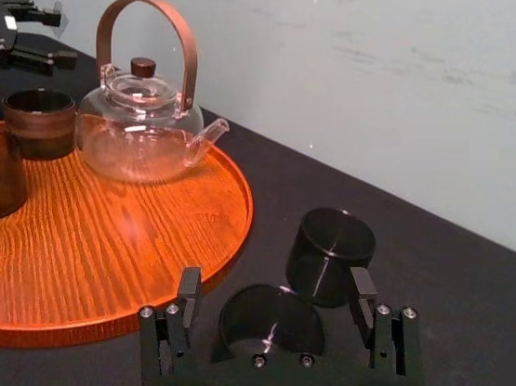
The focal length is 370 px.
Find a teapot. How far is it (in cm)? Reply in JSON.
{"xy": [141, 135], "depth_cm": 37.6}
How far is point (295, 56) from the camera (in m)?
0.524
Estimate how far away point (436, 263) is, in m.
0.393
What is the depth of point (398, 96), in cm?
46.9
